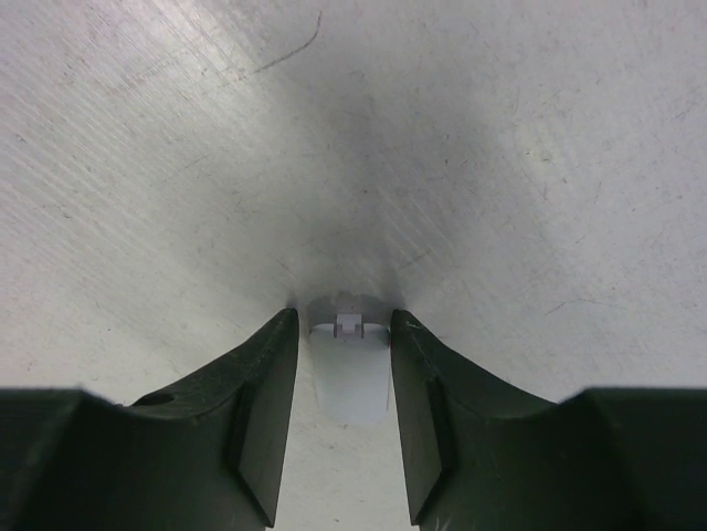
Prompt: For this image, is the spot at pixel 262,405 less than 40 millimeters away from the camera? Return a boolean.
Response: False

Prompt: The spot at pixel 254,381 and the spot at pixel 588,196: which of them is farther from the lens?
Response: The spot at pixel 588,196

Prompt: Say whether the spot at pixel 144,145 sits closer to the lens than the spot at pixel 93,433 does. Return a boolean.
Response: False

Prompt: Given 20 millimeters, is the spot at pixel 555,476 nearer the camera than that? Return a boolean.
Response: False

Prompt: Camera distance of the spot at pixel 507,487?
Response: 50 millimeters

